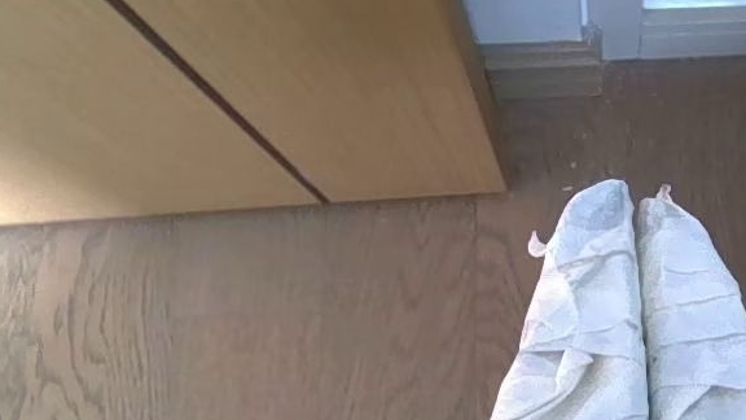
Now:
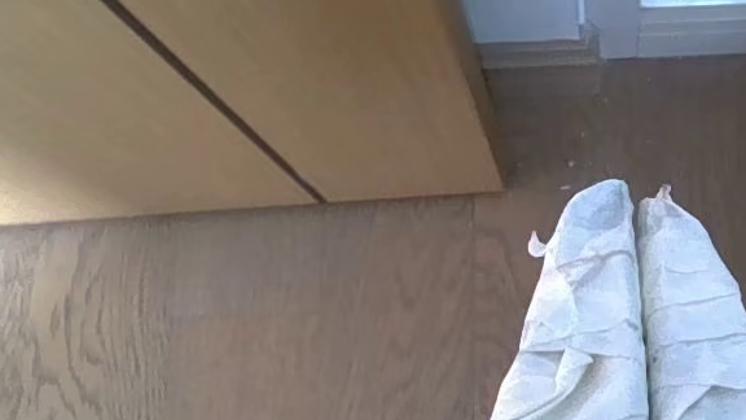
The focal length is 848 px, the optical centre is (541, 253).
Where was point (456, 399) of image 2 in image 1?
[458, 400]
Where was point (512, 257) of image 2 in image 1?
[513, 257]
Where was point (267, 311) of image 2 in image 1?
[270, 311]
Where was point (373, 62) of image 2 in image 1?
[377, 63]
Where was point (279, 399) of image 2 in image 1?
[281, 399]
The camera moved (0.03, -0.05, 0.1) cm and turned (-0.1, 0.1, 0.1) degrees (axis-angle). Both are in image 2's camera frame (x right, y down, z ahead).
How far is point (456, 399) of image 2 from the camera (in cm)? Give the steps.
Same point in image 1: (458, 400)
Lens distortion: small
Corrected for the turn = (458, 400) rotated by (0.1, -0.1, -0.1) degrees = (457, 399)
Disparity in x = 457 - 456 = 1 px, too small to triangulate
Estimated depth ~ 72.0 cm
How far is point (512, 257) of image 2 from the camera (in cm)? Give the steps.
Same point in image 1: (513, 257)
Lens distortion: small
Corrected for the turn = (513, 257) rotated by (0.1, -0.1, -0.1) degrees = (512, 256)
Disparity in y = 256 - 257 = -1 px, too small to triangulate
Estimated depth ~ 74.9 cm
